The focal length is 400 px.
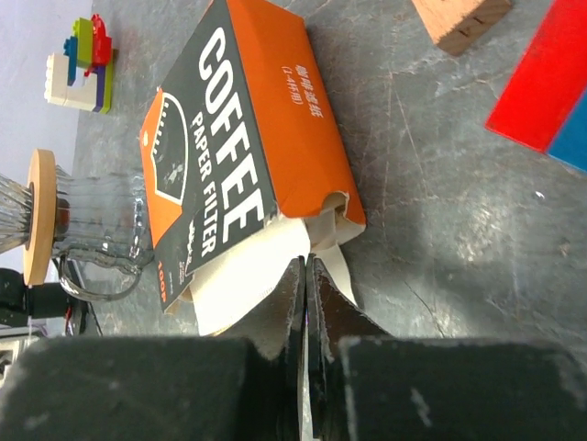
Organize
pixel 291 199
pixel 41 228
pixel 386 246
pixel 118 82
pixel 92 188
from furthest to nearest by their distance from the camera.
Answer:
1. pixel 118 82
2. pixel 92 188
3. pixel 41 228
4. pixel 386 246
5. pixel 291 199

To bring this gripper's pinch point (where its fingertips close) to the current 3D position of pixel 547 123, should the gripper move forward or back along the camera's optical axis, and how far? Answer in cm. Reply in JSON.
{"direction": "back", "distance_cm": 5.3}

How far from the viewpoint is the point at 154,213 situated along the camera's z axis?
24.9 centimetres

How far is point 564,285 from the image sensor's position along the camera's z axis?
11.8cm

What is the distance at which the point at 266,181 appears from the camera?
15.7cm

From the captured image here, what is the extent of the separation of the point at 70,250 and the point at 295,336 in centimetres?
34.3

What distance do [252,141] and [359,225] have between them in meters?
0.059

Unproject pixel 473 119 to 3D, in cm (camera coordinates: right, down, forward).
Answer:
(6.7, -3.7, 14.5)

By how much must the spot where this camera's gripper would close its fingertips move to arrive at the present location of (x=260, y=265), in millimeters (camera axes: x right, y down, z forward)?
(-19, 2, 20)

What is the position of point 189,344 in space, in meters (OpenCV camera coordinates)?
(-0.009, 0.011, 0.034)

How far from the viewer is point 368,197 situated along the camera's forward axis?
0.605 feet

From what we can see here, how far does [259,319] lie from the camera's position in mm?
88

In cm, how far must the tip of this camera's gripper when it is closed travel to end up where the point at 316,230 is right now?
2.4

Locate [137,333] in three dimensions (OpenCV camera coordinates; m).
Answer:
(-0.174, 0.125, 0.447)

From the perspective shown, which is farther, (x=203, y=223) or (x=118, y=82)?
(x=118, y=82)

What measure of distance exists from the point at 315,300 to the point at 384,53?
0.434 ft

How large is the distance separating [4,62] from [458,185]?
95.4cm

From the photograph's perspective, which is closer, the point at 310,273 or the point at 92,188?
the point at 310,273

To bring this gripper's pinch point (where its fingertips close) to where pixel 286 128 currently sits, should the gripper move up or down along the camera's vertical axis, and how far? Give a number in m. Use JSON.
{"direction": "up", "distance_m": 0.056}

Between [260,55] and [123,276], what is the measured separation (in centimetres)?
40.0

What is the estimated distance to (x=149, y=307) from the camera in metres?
0.418

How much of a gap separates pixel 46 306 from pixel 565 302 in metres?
0.767

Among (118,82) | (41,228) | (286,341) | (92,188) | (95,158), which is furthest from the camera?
(95,158)

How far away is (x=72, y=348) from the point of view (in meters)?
0.034

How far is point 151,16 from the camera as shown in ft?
1.546

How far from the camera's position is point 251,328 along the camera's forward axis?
0.272 ft
